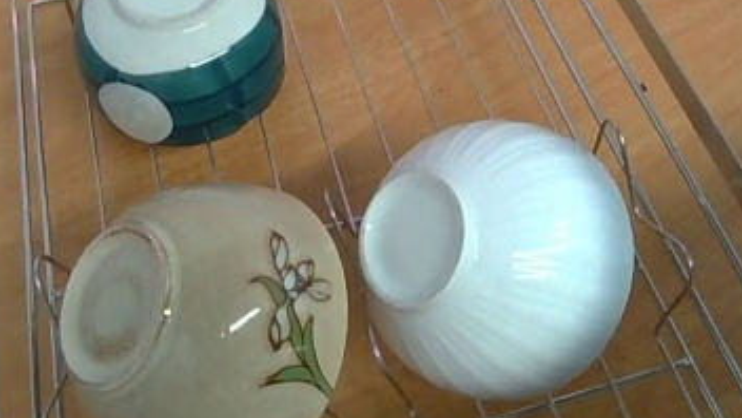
fingertip plane to the plain white bowl at column 494, row 241 - 18.2 cm
L/R of the teal-banded bowl at column 180, row 55 w.r.t. gripper - left
measured depth of the teal-banded bowl at column 180, row 55 - 40.1 cm
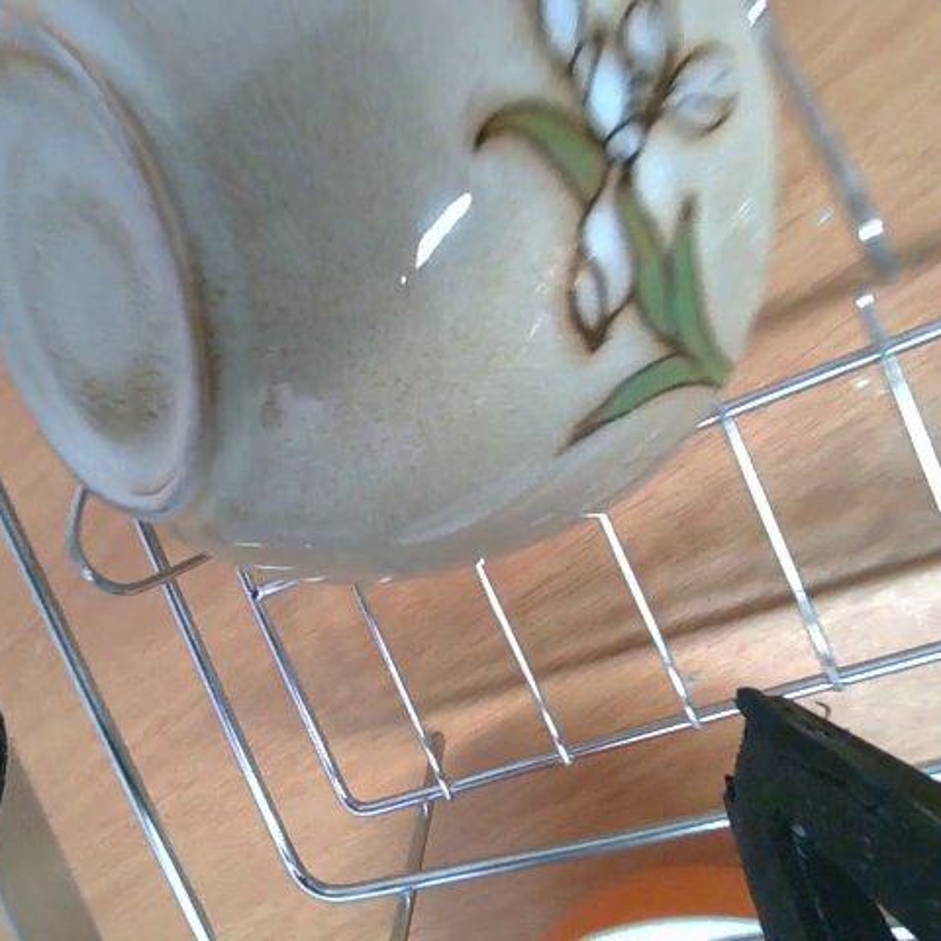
fingertip plane to the dish rack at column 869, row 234 - 10.1 cm
L/R of the dish rack w.r.t. gripper - right
